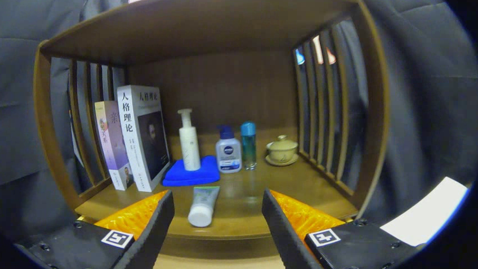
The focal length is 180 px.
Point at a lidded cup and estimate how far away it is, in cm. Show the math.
Location: (282, 148)
Edges: (266, 150), (297, 150)
Span in pixels = 297 - 266 = 31 px
Real span ≈ 8.1 cm
Distance = focal length * real span / span in pixels = 180 * 8.1 / 31 = 47.0 cm
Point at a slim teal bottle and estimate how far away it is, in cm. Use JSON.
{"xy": [249, 144], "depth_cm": 45.1}
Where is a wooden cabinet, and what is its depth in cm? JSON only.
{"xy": [375, 97], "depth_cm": 17.6}
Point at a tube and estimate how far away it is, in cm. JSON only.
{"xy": [203, 205], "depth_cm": 26.1}
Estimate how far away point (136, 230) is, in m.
0.08
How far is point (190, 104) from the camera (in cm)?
54.7
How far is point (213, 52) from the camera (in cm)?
50.6
